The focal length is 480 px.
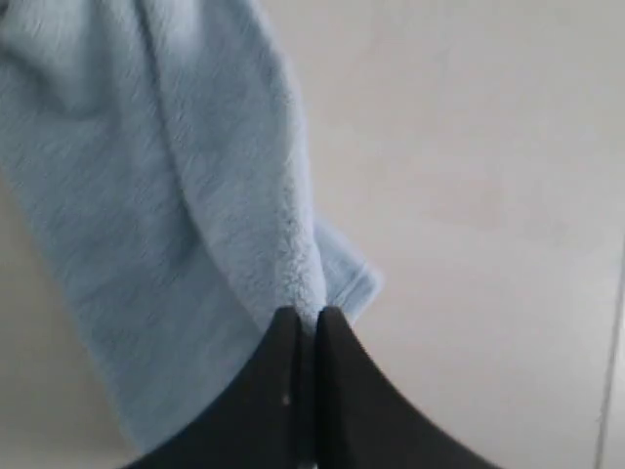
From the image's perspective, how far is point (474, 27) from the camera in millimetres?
363

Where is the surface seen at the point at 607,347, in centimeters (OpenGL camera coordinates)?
(23.3, -10.5, -38.1)

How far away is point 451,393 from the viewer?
0.341 meters

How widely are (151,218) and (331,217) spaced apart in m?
0.117

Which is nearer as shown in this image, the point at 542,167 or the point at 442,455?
the point at 442,455

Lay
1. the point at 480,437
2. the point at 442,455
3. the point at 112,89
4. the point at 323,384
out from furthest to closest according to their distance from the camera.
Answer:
the point at 480,437, the point at 112,89, the point at 323,384, the point at 442,455

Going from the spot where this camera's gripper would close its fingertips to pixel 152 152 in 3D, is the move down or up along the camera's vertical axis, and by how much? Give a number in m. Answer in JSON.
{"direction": "up", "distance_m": 0.065}

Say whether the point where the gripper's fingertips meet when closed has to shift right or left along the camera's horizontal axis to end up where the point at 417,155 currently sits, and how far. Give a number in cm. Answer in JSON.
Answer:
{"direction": "right", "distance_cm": 7.7}

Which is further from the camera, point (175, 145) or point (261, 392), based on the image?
point (175, 145)

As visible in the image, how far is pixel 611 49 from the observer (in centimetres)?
39.8

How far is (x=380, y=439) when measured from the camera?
0.215 ft

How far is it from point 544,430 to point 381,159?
0.234 metres

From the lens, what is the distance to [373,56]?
339mm

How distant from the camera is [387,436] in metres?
0.067

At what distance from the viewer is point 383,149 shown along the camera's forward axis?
0.339 m

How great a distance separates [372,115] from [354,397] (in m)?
0.279

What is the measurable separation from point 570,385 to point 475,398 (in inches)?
3.30

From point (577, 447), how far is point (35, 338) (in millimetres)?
382

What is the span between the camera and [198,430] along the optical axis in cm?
6.7

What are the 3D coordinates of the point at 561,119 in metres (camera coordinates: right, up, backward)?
(0.197, 0.074, -0.382)

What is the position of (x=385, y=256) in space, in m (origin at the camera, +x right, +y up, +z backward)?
(0.052, -0.030, -0.336)

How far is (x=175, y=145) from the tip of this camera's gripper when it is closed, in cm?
17.8

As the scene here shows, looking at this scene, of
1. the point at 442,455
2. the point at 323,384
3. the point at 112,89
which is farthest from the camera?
the point at 112,89

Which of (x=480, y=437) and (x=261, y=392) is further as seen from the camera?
(x=480, y=437)

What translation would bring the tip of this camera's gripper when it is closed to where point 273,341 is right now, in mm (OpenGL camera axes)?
(-7, 6, 24)

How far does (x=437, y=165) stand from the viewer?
0.350 m

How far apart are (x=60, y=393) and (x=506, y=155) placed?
337 mm
